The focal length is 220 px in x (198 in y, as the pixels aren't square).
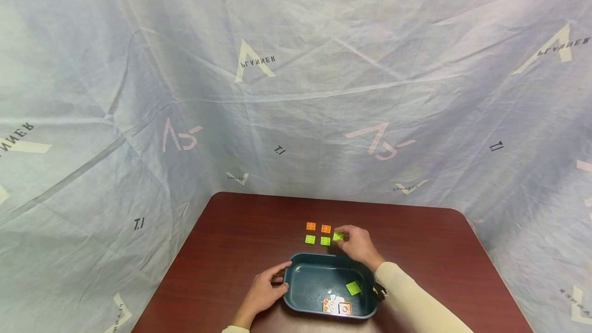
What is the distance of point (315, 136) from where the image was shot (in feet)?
1.984

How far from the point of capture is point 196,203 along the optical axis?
80.8cm

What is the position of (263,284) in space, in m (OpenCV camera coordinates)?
(-0.079, 0.330, 0.551)

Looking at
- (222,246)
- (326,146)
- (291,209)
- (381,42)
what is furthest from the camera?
(291,209)

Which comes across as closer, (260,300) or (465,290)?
(260,300)

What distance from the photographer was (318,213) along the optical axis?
0.881m

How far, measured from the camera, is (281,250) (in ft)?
2.430

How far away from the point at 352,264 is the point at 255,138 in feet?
1.693

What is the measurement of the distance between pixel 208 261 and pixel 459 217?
92.0cm

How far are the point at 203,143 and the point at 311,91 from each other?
42.7 centimetres

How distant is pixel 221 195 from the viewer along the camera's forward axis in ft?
3.143

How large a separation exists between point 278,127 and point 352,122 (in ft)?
0.644

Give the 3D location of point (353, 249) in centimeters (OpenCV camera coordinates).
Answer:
(14.8, 23.5, 55.9)

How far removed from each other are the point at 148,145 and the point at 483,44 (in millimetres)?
750

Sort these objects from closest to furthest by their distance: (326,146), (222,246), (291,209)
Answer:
(326,146) → (222,246) → (291,209)

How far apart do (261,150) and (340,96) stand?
29.8cm

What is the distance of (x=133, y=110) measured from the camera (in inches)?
18.60

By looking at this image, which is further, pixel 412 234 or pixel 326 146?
pixel 412 234

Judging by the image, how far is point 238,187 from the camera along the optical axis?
906 mm

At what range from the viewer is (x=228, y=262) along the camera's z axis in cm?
71.0

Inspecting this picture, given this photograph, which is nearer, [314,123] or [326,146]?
[314,123]

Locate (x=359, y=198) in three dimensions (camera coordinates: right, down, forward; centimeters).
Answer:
(25.1, 13.9, 85.4)

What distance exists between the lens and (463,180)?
2.443ft
